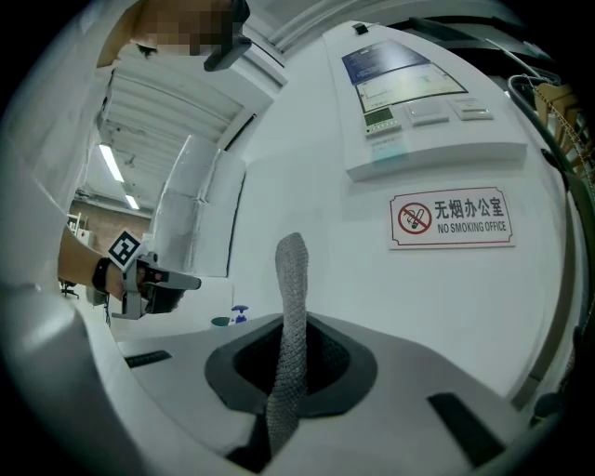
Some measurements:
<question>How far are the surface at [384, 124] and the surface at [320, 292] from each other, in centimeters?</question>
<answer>About 42.5 cm apart.</answer>
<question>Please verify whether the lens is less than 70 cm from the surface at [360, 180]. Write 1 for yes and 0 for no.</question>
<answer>1</answer>
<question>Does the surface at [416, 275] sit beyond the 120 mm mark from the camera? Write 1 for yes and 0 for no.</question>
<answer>1</answer>
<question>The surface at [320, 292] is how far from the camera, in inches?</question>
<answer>About 12.9 in from the camera.</answer>
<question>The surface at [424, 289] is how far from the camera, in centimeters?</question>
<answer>Around 19.3 cm.</answer>
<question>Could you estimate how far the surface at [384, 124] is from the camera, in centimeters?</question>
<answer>23.4 cm from the camera.</answer>
